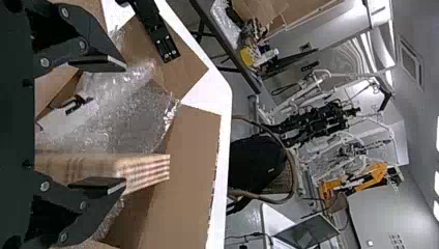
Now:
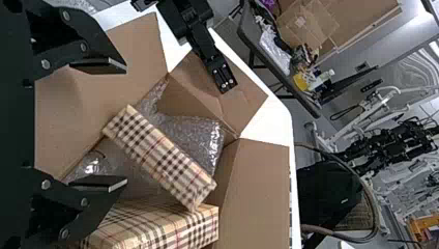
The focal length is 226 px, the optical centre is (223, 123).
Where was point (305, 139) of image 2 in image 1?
[247, 111]
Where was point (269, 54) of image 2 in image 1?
[219, 25]
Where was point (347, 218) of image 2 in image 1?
[272, 184]
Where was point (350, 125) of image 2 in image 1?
[287, 101]
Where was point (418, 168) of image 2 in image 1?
[334, 142]
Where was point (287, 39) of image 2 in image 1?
[239, 11]
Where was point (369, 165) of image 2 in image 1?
[297, 138]
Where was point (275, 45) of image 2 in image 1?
[227, 15]
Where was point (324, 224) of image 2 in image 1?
[253, 189]
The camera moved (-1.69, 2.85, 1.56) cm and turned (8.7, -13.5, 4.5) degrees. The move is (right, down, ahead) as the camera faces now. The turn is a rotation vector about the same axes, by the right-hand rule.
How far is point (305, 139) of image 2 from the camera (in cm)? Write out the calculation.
In image 1: (247, 111)
Lens distortion: small
With the camera's turn undone = (247, 111) rotated by (-8.7, 13.5, -4.5) degrees = (304, 142)
Shift in y = 142 - 139 = 3 px, too small to triangulate
Depth ≈ 309.3 cm
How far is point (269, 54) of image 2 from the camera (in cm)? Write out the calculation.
In image 1: (219, 25)
Lens distortion: small
With the camera's turn undone = (219, 25) rotated by (-8.7, 13.5, -4.5) degrees = (266, 61)
Shift in y = 61 - 54 = 7 px, too small to triangulate
Depth ≈ 123.7 cm
